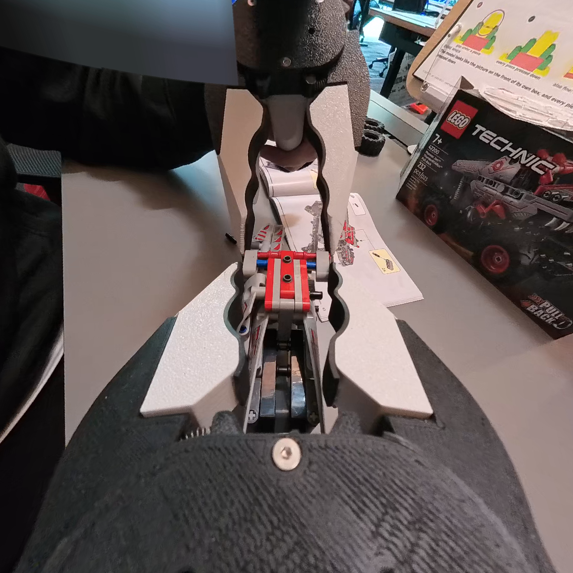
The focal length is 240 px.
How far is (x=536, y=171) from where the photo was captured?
0.772ft

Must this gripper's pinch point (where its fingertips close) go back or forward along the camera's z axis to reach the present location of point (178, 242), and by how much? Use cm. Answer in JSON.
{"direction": "forward", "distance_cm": 11.1}

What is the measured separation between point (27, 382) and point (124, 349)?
0.319 feet

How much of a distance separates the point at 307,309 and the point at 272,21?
0.173m

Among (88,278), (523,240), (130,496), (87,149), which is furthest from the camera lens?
(87,149)

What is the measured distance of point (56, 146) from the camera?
0.300 metres

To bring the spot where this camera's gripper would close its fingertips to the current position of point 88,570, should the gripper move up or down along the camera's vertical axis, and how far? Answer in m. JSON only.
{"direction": "down", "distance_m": 0.057}

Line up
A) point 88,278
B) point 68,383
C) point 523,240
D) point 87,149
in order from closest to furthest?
point 68,383 → point 88,278 → point 523,240 → point 87,149

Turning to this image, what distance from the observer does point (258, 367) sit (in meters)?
0.135

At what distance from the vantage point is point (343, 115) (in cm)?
14.7

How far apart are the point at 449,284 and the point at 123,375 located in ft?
1.071

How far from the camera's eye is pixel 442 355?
0.230 meters

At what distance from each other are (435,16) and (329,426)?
15.911ft

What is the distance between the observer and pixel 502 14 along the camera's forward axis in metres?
0.340

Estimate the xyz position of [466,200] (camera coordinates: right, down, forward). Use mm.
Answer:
(221, -106, 296)

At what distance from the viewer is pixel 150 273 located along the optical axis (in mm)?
235

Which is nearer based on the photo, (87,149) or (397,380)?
(397,380)

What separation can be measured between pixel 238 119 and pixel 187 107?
0.496ft

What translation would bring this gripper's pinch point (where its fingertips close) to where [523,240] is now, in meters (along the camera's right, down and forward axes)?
(0.255, -0.035, 0.105)

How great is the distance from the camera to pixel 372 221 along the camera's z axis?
33.4cm

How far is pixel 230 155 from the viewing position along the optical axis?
0.151m

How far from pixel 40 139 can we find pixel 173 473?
16.68 inches

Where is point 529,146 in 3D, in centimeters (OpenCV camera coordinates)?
(23.7, -13.6, 23.5)

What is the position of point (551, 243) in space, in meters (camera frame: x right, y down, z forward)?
(0.264, -0.042, 0.240)

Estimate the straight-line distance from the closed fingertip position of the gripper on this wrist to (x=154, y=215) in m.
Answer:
0.213

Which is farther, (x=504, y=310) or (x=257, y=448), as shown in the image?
(x=504, y=310)

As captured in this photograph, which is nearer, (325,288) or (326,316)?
(326,316)
